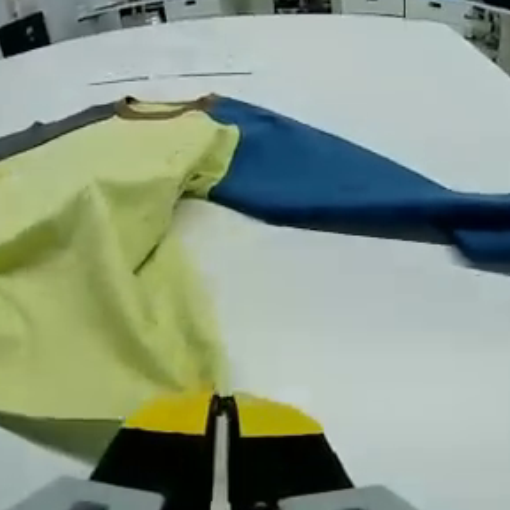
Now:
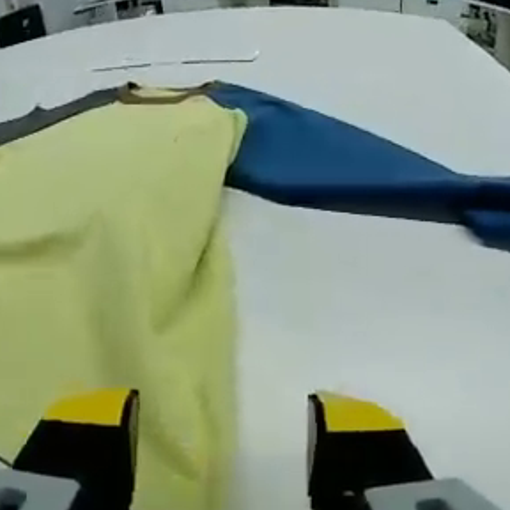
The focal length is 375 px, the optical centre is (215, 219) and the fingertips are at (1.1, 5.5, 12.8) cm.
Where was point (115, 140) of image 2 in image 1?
[111, 157]
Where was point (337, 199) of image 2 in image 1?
[327, 217]
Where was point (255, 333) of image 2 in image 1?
[239, 353]
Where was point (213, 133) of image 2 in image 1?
[206, 149]
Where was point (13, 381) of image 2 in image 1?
[10, 394]
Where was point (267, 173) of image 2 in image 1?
[258, 191]
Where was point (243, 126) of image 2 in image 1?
[236, 142]
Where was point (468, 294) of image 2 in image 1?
[454, 318]
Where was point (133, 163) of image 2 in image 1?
[127, 182]
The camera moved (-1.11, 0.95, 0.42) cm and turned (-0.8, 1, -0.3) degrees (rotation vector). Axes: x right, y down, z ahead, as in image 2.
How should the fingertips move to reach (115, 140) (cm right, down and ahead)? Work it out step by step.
Match in image 1: (111, 157)
Lens distortion: small
With the camera's turn undone = (111, 157) rotated by (0.8, -1, 0.3) degrees = (104, 151)
Parallax in x = 104 - 115 = -11 px
Pixels from centre = 104 - 215 = -111 px
Depth = (focal length * move right - pixels from centre * move ahead) / parallax = (375 * (-1.11) - (-111) * 0.42) / (-11) = (-416.25 - (-46.62)) / (-11) = -369.63 / (-11) = 33.6 cm
Right of the camera ~ -9.3 cm
Down from the camera ~ -7.3 cm
From the fingertips = (right, down, depth) - fingertips = (-9.3, -7.3, 33.6) - (1.1, 5.5, 12.8) = (-10.4, -12.8, 20.8) cm
Between the fingers? no
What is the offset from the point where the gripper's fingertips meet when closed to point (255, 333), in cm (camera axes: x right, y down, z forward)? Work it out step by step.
Match in image 1: (239, 353)
Lens distortion: small
With the camera's turn undone = (239, 353) rotated by (0.8, -1, 0.3) degrees = (232, 347)
Parallax in x = 232 - 255 = -23 px
Pixels from centre = 232 - 215 = 17 px
Depth = (focal length * move right - pixels from centre * move ahead) / parallax = (375 * (-1.11) - 17 * 0.42) / (-23) = (-416.25 - 7.14) / (-23) = -423.39 / (-23) = 18.4 cm
Right of the camera ~ 2.1 cm
Down from the camera ~ 5.9 cm
From the fingertips = (right, down, depth) - fingertips = (2.1, 5.9, 18.4) - (1.1, 5.5, 12.8) = (1.0, 0.4, 5.6) cm
Between the fingers? no
